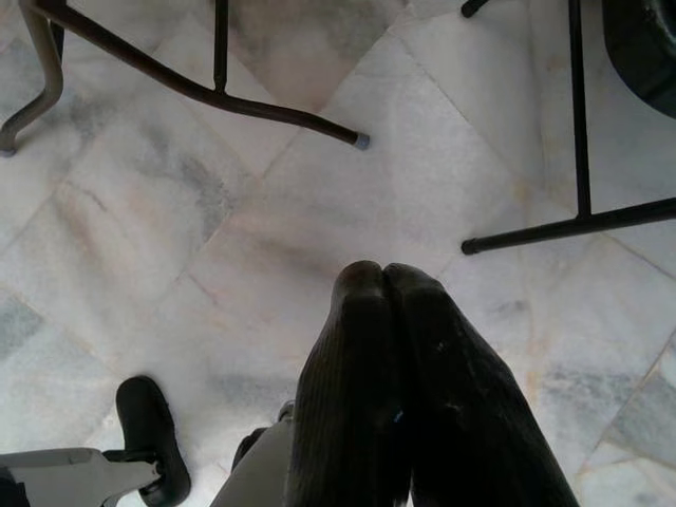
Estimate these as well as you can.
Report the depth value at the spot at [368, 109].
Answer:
Around 27.7 inches.
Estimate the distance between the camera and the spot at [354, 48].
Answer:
Around 28.5 inches.
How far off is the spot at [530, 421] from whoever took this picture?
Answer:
Around 2.4 inches.
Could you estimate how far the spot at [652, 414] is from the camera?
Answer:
Around 24.2 inches.
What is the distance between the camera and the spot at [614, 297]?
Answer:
Around 25.1 inches.
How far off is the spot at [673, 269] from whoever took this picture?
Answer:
Around 25.2 inches.
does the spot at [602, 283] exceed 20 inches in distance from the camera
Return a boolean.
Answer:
True
